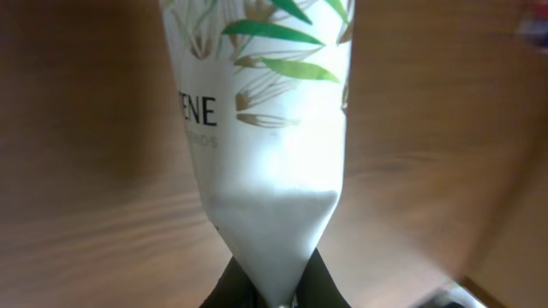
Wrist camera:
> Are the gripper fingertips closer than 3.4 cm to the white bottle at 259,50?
no
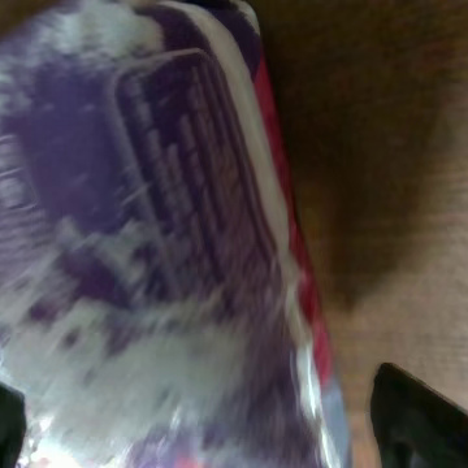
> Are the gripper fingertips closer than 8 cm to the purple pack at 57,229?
yes
